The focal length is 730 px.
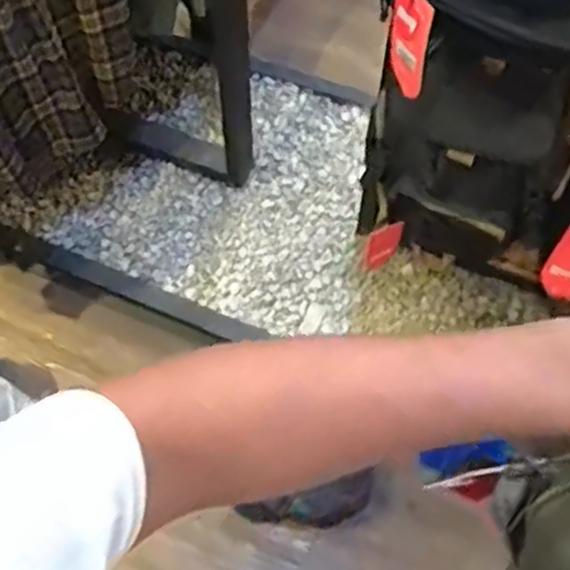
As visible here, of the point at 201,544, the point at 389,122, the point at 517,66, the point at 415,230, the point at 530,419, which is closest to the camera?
the point at 530,419

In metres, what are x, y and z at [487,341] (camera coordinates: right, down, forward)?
(0.104, 0.027, 0.388)

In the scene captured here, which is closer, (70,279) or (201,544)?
(201,544)

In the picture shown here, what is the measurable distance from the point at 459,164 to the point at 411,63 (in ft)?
1.032

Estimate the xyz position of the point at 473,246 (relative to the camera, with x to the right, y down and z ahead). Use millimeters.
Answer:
(318, -70, 1246)

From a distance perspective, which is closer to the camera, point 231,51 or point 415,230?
point 415,230

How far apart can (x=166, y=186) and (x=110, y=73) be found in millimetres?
442

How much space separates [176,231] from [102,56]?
0.519m

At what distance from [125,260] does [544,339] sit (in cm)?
147.4

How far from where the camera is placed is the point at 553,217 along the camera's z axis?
43.98 inches

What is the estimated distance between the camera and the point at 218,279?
170.5 cm

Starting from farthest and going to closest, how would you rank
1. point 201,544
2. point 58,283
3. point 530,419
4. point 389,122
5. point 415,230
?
point 58,283 > point 201,544 > point 415,230 > point 389,122 > point 530,419

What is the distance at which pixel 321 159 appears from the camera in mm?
1862

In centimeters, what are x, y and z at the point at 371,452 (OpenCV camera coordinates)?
(4.5, 8.5, 40.1)

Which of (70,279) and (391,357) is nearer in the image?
(391,357)

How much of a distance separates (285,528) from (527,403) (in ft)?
3.993

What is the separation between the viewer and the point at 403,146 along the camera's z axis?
1082mm

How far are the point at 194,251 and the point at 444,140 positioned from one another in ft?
2.755

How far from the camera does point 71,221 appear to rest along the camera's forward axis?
5.836ft

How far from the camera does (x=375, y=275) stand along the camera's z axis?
1714 millimetres

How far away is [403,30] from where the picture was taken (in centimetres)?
73.2

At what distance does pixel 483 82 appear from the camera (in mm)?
948

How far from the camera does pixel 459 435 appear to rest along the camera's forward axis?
0.387 meters
